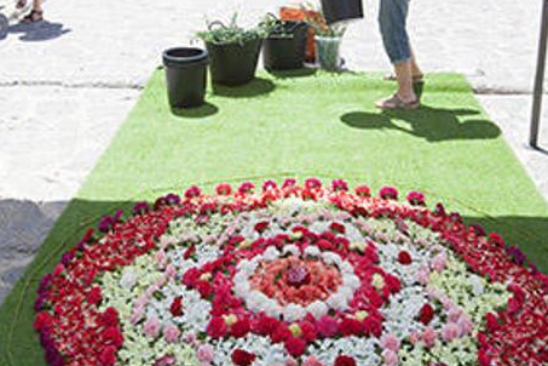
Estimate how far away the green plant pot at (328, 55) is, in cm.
704.3
